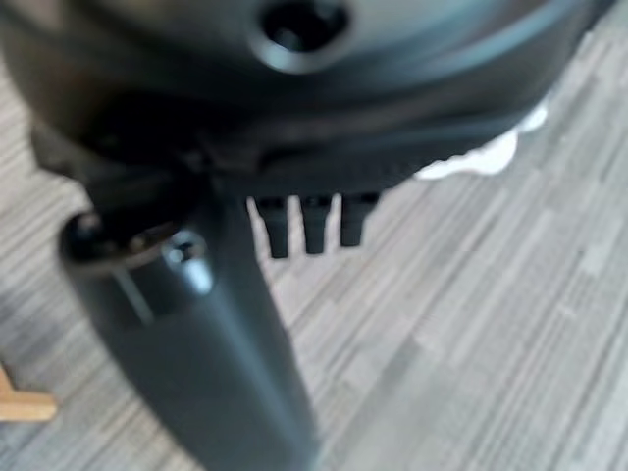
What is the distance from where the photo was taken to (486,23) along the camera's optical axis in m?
0.04

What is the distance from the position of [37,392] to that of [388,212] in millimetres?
688

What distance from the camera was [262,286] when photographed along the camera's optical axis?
77 mm

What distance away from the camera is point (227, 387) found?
7.1cm

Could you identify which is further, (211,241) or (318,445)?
(318,445)

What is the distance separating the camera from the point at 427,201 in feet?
1.89

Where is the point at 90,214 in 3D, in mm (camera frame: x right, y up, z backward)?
(-46, 6, -61)

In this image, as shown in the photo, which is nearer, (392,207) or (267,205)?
(267,205)

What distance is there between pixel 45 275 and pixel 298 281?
49.6 cm

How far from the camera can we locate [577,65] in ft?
2.20

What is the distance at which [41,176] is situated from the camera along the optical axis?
666mm

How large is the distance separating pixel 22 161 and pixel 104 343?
0.92m

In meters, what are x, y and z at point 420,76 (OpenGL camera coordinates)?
(0.016, 0.026, -0.045)

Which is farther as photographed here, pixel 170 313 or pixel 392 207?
pixel 392 207

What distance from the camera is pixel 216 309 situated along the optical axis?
63 mm

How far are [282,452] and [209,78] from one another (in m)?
0.09

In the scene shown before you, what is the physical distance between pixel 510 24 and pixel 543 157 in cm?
70.4

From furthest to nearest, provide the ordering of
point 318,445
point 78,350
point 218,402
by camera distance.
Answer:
point 78,350, point 318,445, point 218,402

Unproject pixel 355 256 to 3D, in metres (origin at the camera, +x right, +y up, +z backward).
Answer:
(0.078, -0.020, -0.545)

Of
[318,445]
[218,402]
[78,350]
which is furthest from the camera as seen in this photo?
[78,350]

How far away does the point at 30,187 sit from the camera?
0.66 metres

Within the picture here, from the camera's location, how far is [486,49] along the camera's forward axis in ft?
0.14
